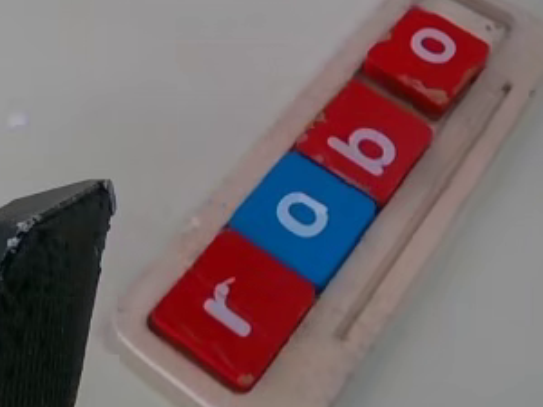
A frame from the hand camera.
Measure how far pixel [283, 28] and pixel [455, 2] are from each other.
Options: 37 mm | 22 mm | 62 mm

62 mm

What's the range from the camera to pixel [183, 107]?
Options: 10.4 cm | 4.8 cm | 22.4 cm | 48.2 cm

22.4 cm

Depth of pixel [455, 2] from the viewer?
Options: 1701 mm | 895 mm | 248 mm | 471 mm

248 mm

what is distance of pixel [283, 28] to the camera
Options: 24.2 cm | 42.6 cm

24.2 cm

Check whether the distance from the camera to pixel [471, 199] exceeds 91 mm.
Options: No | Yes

Yes

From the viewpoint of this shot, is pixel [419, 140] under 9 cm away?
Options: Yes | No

No

